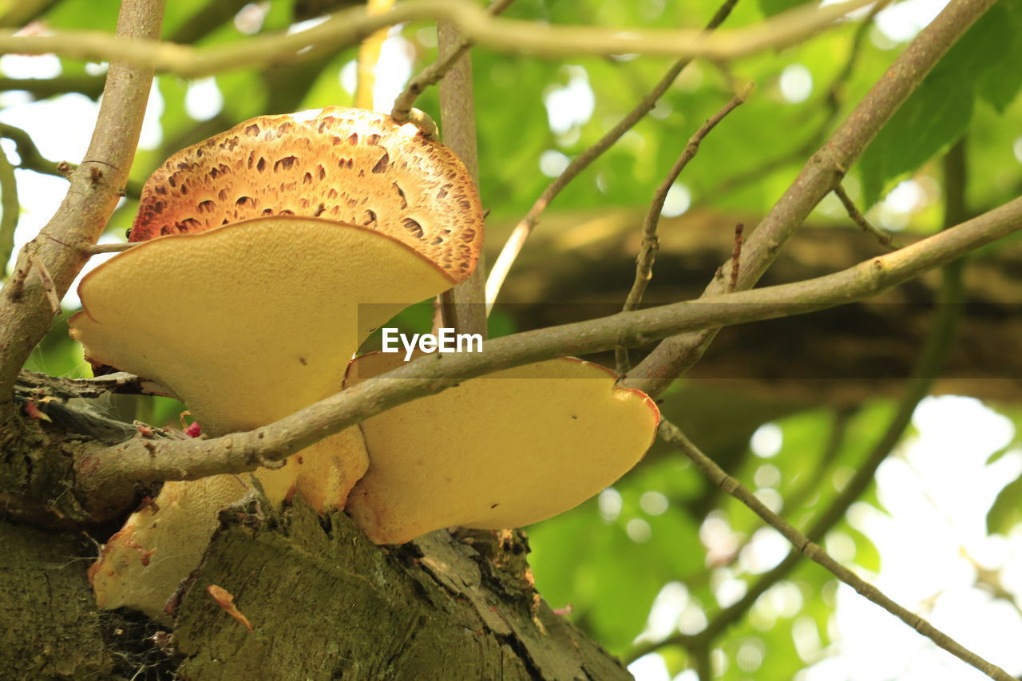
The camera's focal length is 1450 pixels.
the bracket fungus @ (299, 324) width (real)	9.3in
